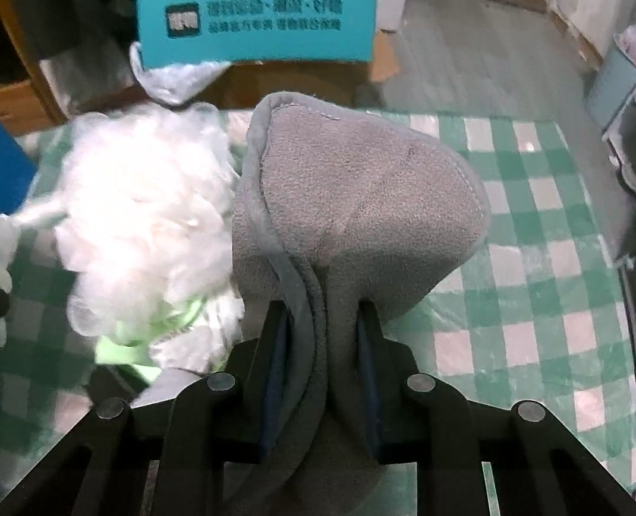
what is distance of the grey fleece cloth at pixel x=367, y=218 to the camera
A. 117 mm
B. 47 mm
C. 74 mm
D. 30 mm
A
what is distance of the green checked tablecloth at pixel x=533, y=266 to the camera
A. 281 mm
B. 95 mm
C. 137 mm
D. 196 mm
A
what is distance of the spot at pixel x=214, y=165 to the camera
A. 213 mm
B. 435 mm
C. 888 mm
A
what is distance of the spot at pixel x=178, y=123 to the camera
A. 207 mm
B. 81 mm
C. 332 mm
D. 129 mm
A
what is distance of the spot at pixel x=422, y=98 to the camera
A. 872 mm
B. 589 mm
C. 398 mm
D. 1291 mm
A
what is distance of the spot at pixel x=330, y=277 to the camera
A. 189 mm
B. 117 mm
B
